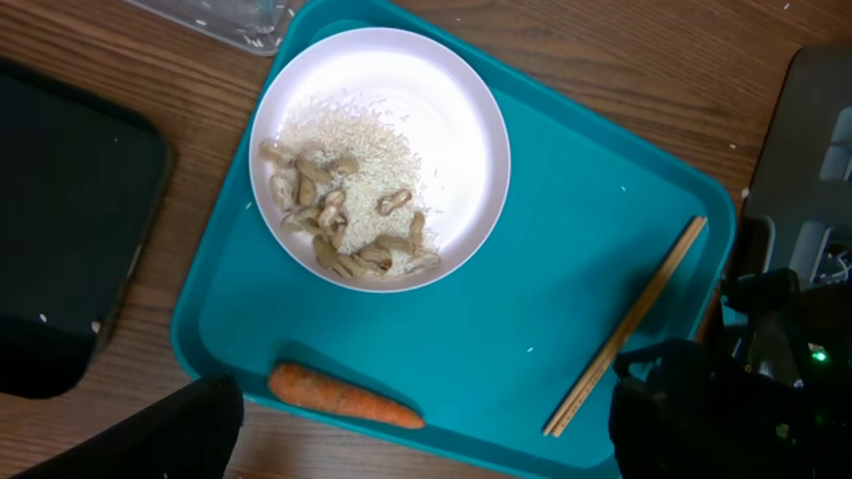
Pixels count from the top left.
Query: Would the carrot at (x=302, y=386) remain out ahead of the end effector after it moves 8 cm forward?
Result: Yep.
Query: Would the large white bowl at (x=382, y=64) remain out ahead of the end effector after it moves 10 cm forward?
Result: Yep.
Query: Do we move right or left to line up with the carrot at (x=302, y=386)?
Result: left
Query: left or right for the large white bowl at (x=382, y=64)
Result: left
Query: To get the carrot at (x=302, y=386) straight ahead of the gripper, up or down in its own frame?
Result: Down.
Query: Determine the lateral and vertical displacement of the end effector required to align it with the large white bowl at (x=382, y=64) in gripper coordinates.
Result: 3.2 cm left and 5.0 cm up.
